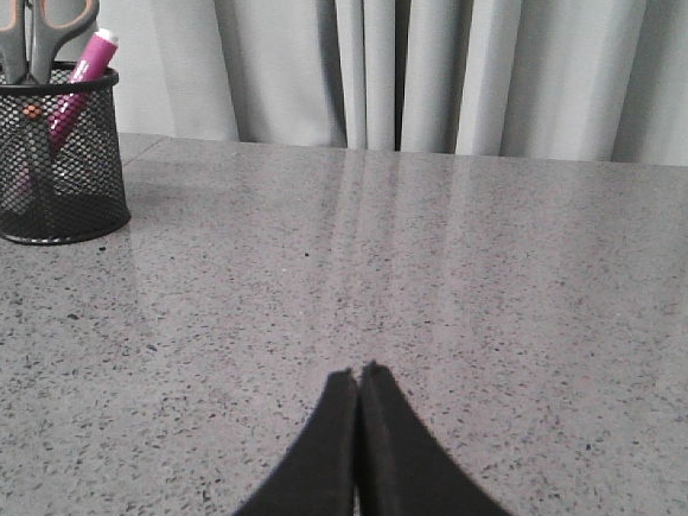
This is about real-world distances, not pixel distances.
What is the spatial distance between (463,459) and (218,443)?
0.301ft

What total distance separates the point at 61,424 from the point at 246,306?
0.349 feet

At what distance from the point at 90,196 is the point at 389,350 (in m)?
0.23

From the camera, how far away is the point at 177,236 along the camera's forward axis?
39.1 centimetres

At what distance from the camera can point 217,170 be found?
0.53 metres

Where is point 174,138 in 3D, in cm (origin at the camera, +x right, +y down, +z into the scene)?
(-17.7, -12.6, 61.6)

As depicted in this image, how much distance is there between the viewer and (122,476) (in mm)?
206

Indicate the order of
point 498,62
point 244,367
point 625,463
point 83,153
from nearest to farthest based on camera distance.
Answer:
point 625,463 → point 244,367 → point 83,153 → point 498,62

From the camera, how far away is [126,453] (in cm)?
21.6

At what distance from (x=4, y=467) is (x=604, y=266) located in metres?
0.33

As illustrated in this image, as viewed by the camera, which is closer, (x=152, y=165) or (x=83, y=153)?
(x=83, y=153)

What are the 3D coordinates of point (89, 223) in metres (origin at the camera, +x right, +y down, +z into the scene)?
(-0.166, -0.022, 0.386)

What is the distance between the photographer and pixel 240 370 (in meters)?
0.26

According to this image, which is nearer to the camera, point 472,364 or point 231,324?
point 472,364

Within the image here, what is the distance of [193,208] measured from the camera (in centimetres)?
44.1

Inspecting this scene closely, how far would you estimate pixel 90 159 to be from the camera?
376mm

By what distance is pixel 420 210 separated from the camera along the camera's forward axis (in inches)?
17.82

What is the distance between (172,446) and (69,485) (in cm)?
3.5

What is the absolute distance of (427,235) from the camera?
16.07 inches

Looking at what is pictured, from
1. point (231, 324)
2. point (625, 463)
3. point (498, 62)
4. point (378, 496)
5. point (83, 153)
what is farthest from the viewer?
point (498, 62)

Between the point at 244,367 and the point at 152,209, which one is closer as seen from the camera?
the point at 244,367

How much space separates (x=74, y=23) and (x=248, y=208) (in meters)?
0.17

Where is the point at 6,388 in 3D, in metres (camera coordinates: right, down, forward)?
(-0.138, 0.054, 0.245)
